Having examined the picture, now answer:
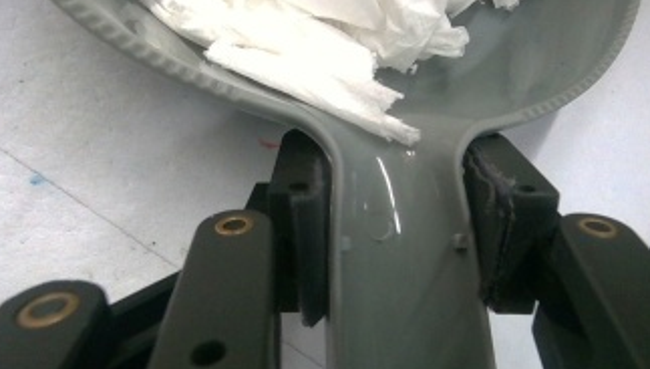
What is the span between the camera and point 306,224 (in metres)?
0.079

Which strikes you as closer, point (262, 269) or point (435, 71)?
point (262, 269)

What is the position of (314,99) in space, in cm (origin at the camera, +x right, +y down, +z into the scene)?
(-0.2, -1.8, 9.7)

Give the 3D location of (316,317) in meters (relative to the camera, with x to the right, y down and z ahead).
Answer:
(-0.001, 0.026, 0.084)

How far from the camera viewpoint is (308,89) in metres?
0.097

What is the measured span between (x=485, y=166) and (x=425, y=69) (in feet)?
0.150

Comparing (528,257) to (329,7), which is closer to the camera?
(528,257)

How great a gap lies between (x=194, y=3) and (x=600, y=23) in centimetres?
10.0

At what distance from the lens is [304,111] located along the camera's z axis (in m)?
0.093

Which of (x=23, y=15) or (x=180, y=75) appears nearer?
(x=180, y=75)

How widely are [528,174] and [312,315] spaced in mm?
50

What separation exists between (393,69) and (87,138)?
78 millimetres

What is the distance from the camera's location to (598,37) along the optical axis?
10.4cm

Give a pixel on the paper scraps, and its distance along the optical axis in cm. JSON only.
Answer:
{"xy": [339, 11], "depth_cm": 10.5}

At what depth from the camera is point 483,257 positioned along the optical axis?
82mm

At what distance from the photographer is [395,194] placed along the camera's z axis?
91 mm

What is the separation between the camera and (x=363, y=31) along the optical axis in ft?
0.352

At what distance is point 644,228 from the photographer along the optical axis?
0.455 feet
